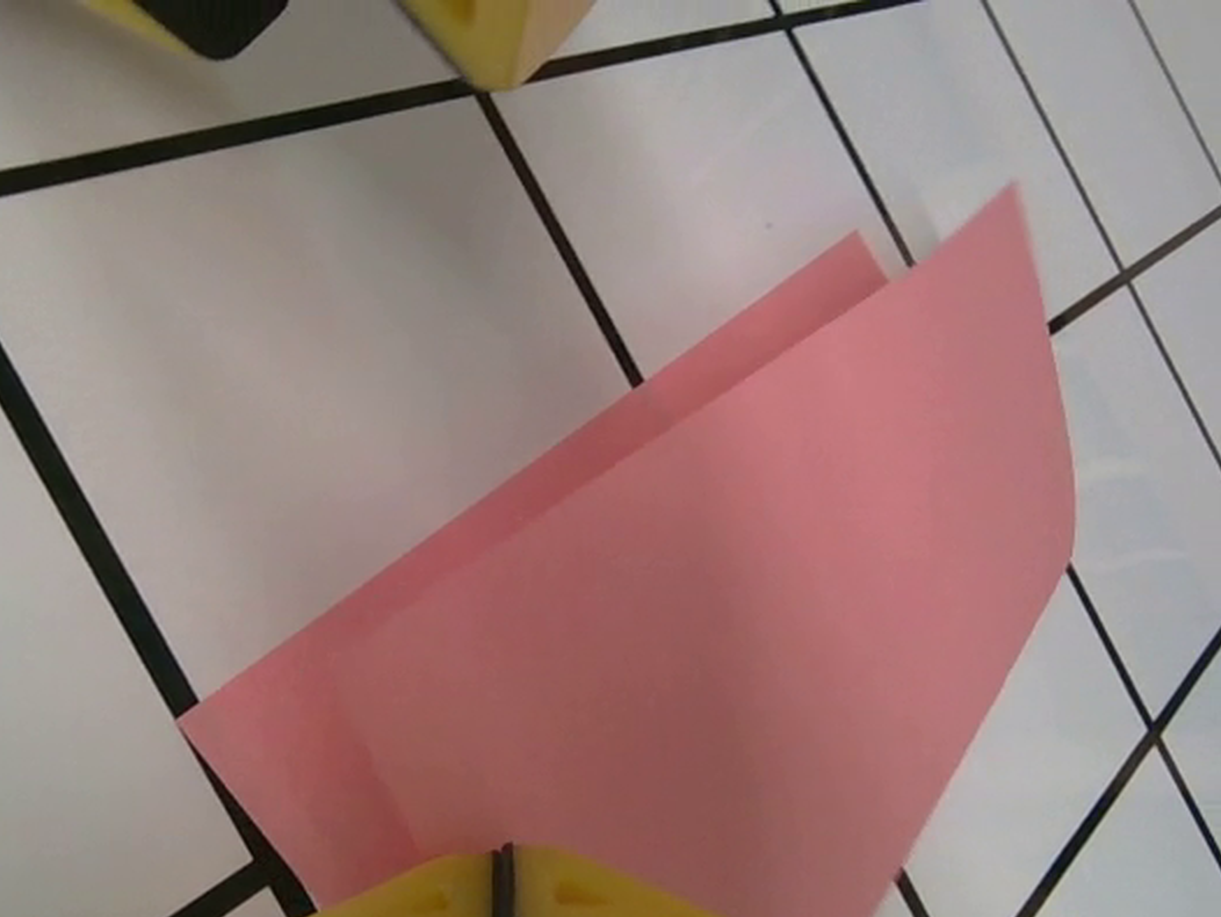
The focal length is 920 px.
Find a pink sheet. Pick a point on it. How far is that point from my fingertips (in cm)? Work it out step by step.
Where the fingertips would meet: at (504, 905), depth ≈ 9.3 cm
Pink sheet: at (704, 660), depth ≈ 16.3 cm
Forward = object depth - fingertip depth = 16.3 - 9.3 = 7.0 cm
Right of the fingertips ≈ 3.7 cm
Down from the fingertips ≈ -1.8 cm
Straight-line distance = √(forward² + right² + down²) = √(7.0² + 3.7² + (-1.8)²) = 8.1 cm
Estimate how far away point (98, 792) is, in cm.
11.4
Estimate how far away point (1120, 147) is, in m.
0.294
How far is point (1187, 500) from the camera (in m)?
0.264
